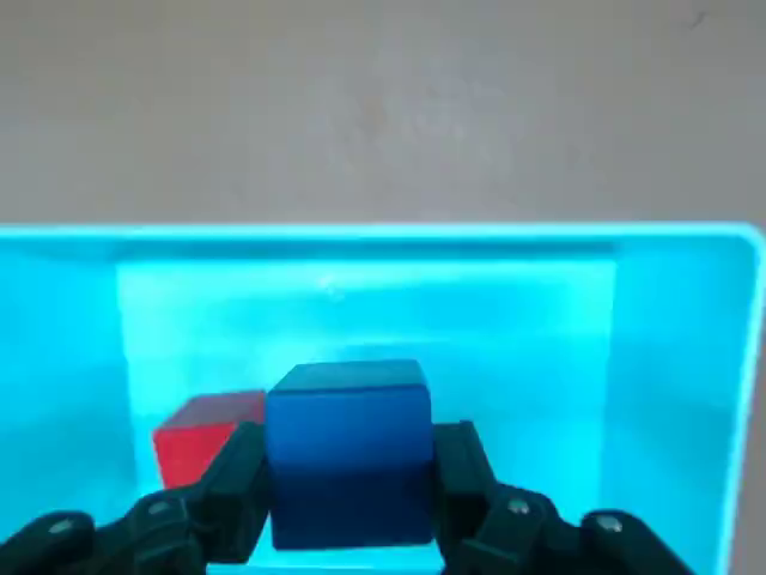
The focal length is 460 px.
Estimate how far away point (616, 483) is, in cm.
27.0
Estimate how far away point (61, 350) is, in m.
0.236
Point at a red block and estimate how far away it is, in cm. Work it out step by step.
Position in the image: (189, 440)
Endpoints: (161, 469), (246, 392)
Size in pixels = sqrt((246 - 161)^2 + (469 - 392)^2) = 115 px
Real size: about 6.0 cm
Distance = focal length * real size / size in pixels = 460 * 6.0 / 115 = 24.0 cm
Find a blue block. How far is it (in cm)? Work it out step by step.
Position in the image: (350, 431)
Endpoints: (268, 458), (433, 450)
Size in pixels = sqrt((433 - 268)^2 + (458 - 450)^2) = 165 px
Real size: about 4.3 cm
Distance = focal length * real size / size in pixels = 460 * 4.3 / 165 = 12.0 cm
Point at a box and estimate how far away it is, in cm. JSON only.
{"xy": [594, 347], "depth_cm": 28.0}
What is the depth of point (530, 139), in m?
0.262
